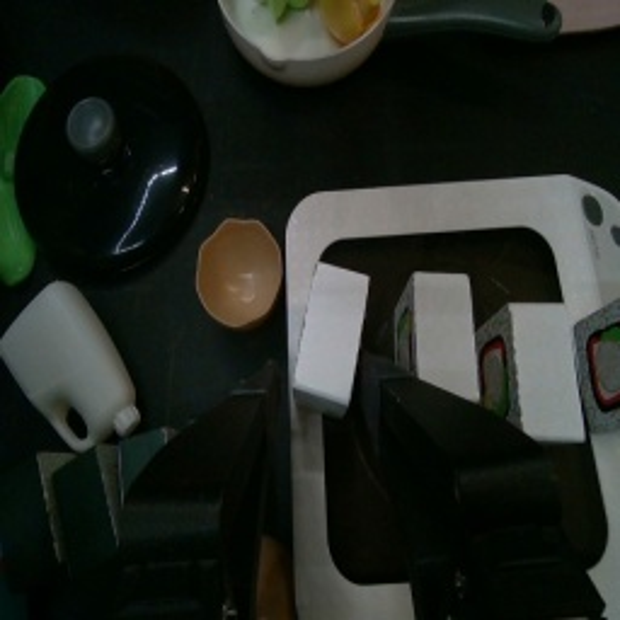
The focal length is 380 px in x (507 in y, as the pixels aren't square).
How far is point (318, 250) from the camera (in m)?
0.182
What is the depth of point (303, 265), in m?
0.181
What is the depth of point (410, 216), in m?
0.182
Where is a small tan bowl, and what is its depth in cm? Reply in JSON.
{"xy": [240, 265], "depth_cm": 20.4}
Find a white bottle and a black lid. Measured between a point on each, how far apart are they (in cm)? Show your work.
White bottle: at (59, 352), depth ≈ 18.3 cm
Black lid: at (112, 161), depth ≈ 20.8 cm
Gap in the image plane ≈ 7.9 cm
Depth gap = 20.8 - 18.3 = 2.5 cm
Total distance = sqrt(gap in the image plane^2 + depth gap^2) = sqrt(7.9^2 + 2.5^2) = 8.3 cm
